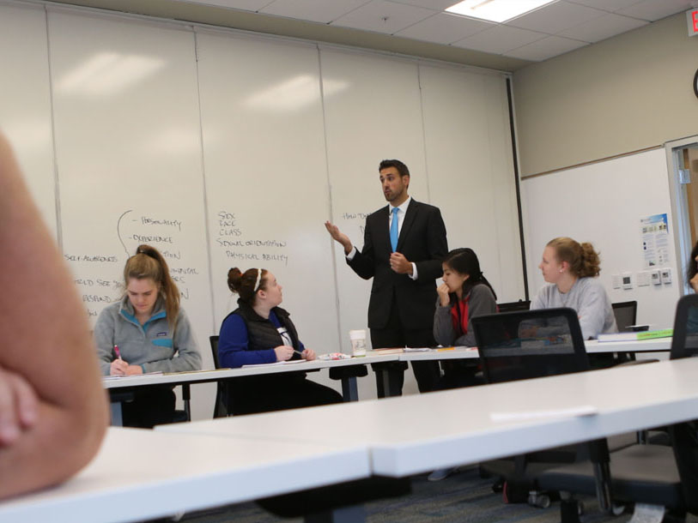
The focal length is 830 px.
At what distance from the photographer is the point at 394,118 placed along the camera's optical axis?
6.98 metres

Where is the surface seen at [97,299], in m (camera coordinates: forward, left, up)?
(5.34, 1.62, -0.25)

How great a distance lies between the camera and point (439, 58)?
7.34 meters

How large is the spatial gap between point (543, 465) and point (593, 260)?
7.15 feet

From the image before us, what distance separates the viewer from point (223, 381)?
4047 millimetres

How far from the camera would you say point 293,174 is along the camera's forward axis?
20.8 ft

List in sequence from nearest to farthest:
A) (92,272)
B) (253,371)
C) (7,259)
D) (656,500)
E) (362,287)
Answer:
(7,259)
(656,500)
(253,371)
(92,272)
(362,287)

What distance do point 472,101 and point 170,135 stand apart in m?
3.03

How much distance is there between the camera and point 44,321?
1.97 ft

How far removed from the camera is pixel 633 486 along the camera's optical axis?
5.54 feet

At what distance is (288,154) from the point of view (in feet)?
20.8

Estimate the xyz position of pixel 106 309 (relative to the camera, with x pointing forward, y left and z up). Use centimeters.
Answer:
(388, 114, -23)

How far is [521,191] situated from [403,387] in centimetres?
224

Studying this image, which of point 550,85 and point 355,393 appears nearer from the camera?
point 355,393

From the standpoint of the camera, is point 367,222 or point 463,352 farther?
point 367,222

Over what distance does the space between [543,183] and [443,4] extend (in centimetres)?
230

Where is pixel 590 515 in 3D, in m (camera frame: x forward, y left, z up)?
(3.28, -0.95, -1.01)

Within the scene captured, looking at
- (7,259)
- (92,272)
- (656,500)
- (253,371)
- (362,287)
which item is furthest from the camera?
(362,287)

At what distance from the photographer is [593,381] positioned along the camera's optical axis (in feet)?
4.66

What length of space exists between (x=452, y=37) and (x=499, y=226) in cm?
182

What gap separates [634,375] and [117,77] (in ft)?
15.9

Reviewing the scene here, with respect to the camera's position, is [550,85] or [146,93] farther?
[550,85]

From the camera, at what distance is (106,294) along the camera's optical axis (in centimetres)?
538
